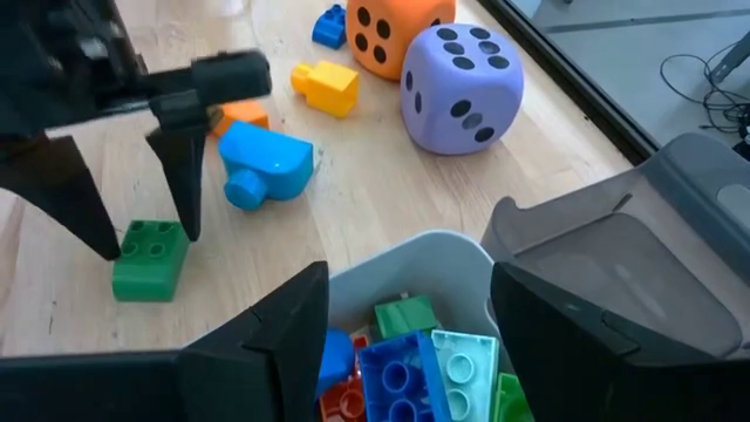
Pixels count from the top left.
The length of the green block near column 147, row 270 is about 5 cm.
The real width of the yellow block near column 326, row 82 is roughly 6 cm.
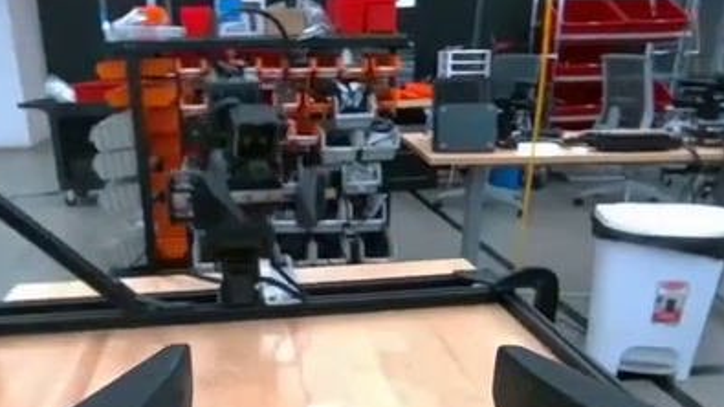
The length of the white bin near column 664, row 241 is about 61 cm.
